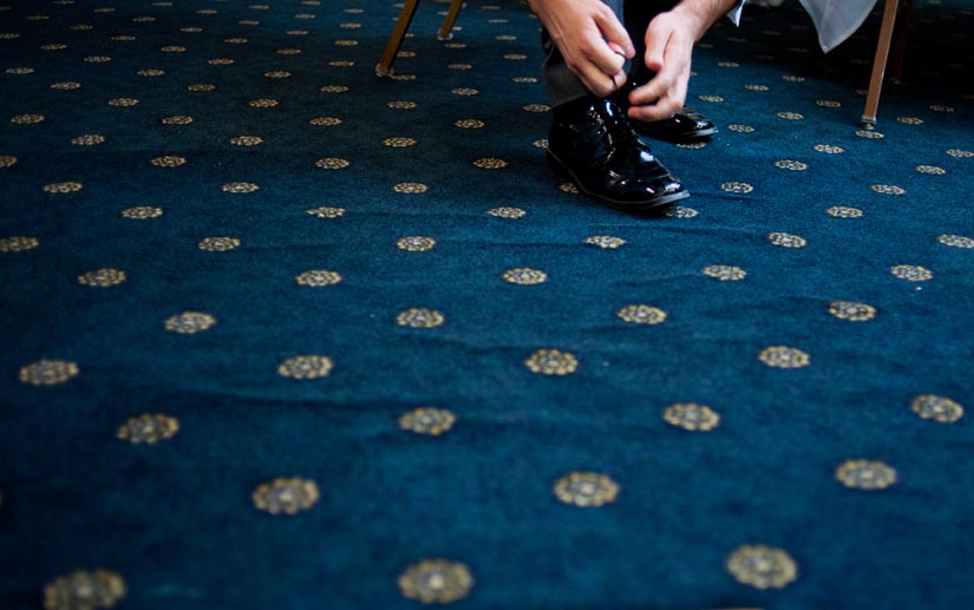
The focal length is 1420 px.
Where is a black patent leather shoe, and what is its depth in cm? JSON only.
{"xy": [610, 159], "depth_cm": 226.1}
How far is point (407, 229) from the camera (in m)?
2.110
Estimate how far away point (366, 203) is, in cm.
220.1
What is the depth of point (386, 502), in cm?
156.5
